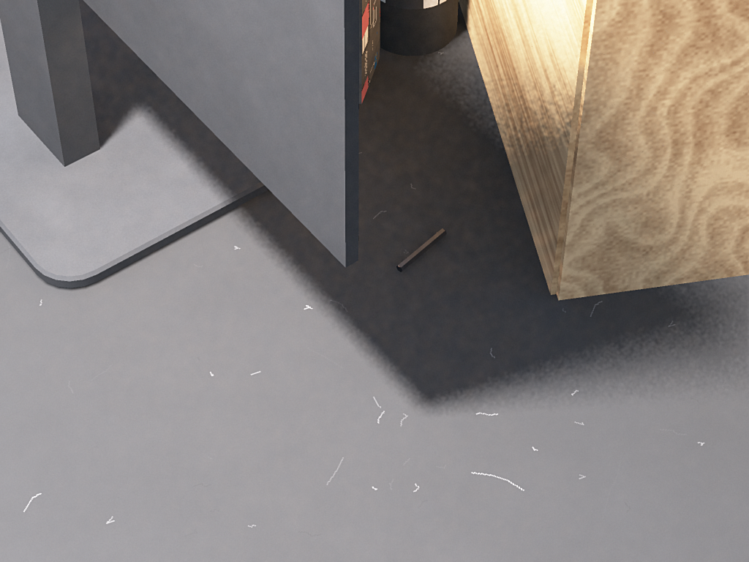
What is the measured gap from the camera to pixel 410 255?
111.8cm

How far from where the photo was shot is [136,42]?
103.5 cm

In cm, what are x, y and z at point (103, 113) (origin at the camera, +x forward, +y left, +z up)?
(118.4, 16.7, 10.4)

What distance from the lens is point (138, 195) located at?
113.9 centimetres

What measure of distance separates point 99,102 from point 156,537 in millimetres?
317

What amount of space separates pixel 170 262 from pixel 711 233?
1.022 ft

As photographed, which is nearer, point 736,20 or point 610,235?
point 736,20

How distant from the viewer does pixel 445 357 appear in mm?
1075

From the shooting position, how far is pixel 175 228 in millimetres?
1123

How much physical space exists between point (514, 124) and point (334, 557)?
11.82 inches

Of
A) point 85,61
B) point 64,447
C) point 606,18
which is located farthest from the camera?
point 85,61

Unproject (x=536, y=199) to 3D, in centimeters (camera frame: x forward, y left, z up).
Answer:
(110.9, -9.4, 4.7)

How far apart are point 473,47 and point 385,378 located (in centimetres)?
27.5

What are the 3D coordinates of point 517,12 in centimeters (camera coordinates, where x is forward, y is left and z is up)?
(109.3, -8.2, 15.3)

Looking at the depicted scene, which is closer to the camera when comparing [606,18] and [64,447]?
[606,18]

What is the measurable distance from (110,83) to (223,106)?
24.4 cm

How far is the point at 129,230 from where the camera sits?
1.121 meters

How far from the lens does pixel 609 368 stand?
107.1 centimetres

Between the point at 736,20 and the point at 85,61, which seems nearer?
the point at 736,20

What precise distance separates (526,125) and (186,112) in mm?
218

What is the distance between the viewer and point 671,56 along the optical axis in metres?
0.968

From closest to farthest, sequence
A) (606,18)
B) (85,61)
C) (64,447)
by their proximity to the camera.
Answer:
(606,18)
(64,447)
(85,61)

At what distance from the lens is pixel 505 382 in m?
1.064
